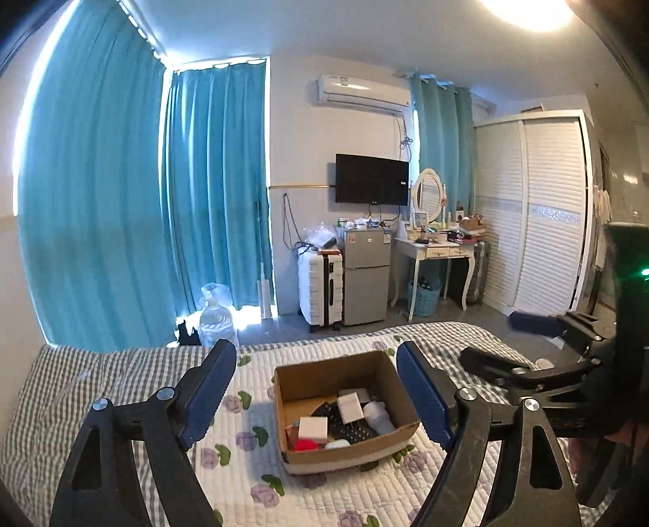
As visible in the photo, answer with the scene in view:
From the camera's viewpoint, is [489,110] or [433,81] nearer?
[433,81]

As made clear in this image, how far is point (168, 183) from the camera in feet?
5.73

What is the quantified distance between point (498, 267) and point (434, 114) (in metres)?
1.70

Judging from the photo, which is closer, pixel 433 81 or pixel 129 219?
pixel 129 219

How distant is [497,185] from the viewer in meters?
1.91

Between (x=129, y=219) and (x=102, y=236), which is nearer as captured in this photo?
(x=102, y=236)

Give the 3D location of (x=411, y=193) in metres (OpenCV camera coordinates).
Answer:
(0.891, -0.776, 2.103)

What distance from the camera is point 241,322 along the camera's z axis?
2.19m

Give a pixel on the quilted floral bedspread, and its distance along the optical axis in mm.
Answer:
(243, 478), 284 mm

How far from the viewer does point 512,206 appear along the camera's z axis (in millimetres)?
1785

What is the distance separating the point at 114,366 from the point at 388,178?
2290mm

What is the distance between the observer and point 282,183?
2.00 m

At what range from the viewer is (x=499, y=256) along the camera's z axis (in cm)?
202.8

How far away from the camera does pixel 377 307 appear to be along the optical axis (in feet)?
6.77

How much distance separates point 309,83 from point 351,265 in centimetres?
168.2

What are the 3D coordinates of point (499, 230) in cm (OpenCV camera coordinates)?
(186.6, -47.5, 199.2)

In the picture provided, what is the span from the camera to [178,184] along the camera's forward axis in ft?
5.97

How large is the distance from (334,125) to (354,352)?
2.01 metres
